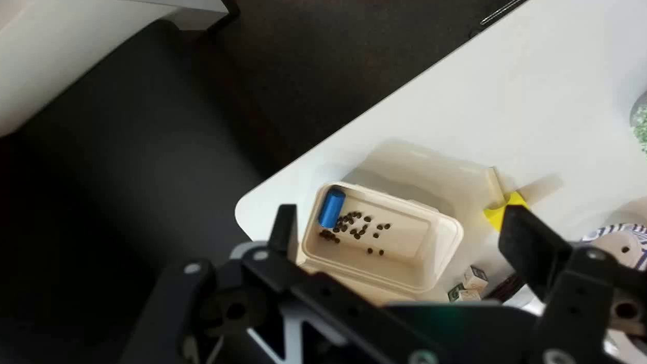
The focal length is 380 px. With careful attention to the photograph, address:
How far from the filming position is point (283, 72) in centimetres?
134.0

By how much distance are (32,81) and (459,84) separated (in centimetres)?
79.7

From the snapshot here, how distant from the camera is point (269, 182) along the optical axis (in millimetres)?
643

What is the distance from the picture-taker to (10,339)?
75.1 cm

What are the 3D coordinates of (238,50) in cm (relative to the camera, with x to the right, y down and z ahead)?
(-29.9, -45.9, 132.7)

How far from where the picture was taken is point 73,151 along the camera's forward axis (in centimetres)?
93.7

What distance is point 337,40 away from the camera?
4.204ft

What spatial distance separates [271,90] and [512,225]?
129.7 centimetres

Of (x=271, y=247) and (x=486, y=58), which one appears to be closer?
(x=271, y=247)

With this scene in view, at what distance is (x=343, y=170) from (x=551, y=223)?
354mm

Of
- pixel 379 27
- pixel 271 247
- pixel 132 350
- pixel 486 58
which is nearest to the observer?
pixel 132 350

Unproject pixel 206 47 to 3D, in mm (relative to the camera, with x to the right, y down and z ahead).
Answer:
(-387, -445, 1258)

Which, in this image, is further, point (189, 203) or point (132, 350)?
point (189, 203)

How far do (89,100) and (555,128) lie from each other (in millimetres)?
951

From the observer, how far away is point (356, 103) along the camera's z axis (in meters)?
1.347

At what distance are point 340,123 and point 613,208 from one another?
91.3cm

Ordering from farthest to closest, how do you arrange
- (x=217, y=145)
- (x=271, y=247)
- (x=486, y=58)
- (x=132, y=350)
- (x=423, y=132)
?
(x=217, y=145), (x=423, y=132), (x=486, y=58), (x=271, y=247), (x=132, y=350)

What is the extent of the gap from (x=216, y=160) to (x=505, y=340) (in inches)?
34.54

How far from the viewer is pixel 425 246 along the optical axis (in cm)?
65.0

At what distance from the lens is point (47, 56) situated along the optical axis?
2.254 ft

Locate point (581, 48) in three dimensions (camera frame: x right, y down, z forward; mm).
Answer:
(353, -183, 518)

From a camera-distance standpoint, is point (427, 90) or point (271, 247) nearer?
point (271, 247)

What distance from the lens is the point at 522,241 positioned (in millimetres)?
142
